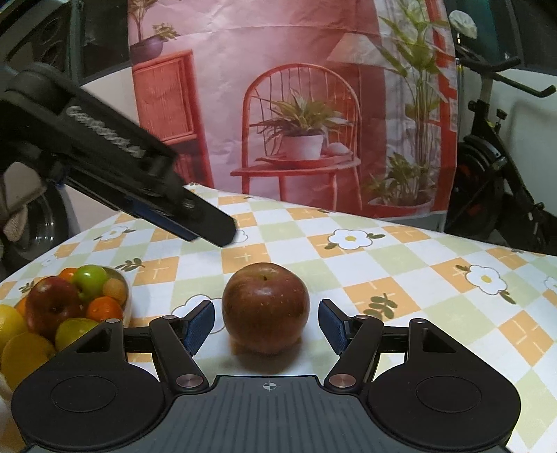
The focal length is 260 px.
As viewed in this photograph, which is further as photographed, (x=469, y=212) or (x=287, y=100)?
(x=469, y=212)

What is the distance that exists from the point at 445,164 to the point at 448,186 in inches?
4.27

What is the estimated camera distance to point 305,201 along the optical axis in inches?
36.19

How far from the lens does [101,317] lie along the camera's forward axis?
18.4 centimetres

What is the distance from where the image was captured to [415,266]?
251 millimetres

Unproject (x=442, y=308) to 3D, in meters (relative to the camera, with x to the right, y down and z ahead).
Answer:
(0.158, 0.059, 0.190)

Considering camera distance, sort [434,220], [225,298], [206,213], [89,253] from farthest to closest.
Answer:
[434,220], [89,253], [225,298], [206,213]

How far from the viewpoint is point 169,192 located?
0.106m

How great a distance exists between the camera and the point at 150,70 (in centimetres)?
62.2

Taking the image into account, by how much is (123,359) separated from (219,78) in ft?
2.718

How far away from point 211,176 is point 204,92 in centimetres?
28.1

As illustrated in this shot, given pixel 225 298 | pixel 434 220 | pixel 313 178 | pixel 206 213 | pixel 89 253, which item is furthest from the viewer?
pixel 434 220

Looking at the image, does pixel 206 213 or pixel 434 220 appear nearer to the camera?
pixel 206 213

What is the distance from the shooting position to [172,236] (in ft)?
1.229

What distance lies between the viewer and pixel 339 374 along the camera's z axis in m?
0.062

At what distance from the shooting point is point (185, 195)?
11.9cm

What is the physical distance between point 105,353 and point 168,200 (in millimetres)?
72

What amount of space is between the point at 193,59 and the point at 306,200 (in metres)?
0.621

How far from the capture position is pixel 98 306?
189 mm

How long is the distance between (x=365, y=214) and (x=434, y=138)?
45.3 cm

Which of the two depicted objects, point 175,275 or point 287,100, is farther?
point 287,100

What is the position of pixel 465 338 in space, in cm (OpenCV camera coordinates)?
(16.2, 7.7, 15.5)

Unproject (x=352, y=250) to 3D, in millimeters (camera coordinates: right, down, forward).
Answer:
(101, 8, 297)
